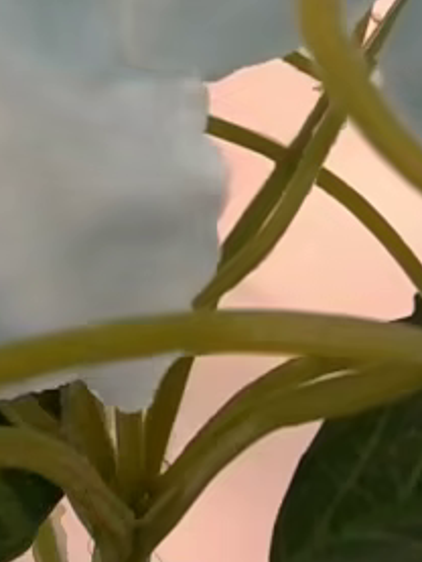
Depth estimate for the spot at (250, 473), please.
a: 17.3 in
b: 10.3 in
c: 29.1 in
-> b
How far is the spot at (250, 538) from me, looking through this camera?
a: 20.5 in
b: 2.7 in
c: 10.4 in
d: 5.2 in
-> c
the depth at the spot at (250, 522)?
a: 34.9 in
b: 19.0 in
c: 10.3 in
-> c
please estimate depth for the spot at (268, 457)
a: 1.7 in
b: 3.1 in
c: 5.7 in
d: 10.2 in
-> d
